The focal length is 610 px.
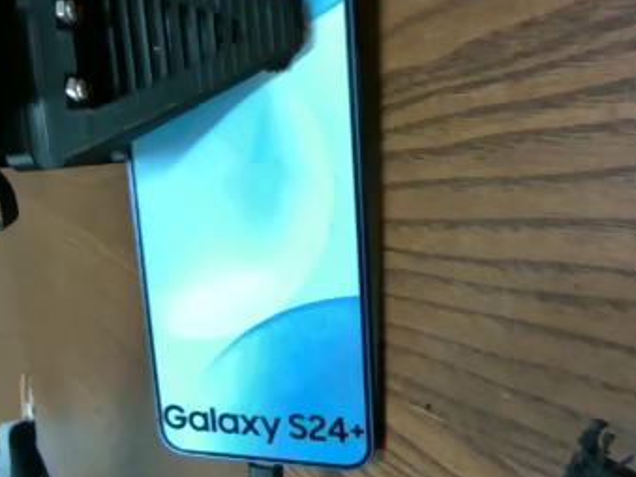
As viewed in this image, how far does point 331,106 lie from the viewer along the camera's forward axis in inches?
7.01

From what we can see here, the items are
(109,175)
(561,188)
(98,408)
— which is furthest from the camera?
(98,408)

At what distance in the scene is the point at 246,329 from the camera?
194mm

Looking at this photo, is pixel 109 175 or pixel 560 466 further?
pixel 109 175

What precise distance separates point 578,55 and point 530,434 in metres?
0.086

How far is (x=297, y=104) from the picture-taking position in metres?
0.180

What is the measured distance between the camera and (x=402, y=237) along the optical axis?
0.179m

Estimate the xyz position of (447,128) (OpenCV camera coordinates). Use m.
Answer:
(0.033, -0.028, 0.161)

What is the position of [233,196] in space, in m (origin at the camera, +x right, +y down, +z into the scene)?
(-0.027, -0.013, 0.188)

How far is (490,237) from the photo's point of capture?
153mm

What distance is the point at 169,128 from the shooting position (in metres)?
0.190

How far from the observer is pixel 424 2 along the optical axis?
0.538ft

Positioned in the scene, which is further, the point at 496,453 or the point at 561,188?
the point at 496,453

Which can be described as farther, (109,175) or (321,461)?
(109,175)

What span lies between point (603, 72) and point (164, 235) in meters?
0.132

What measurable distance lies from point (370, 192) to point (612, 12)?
8.2 cm

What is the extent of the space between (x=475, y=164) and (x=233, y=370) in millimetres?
100

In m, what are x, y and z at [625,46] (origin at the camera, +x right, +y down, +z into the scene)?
(0.059, -0.037, 0.123)

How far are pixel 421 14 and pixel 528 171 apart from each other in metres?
0.054

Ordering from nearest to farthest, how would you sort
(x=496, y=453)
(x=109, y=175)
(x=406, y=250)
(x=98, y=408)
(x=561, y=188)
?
(x=561, y=188), (x=496, y=453), (x=406, y=250), (x=109, y=175), (x=98, y=408)

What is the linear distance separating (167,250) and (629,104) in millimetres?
136

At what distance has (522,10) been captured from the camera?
0.461 ft

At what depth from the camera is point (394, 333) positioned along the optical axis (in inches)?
7.31
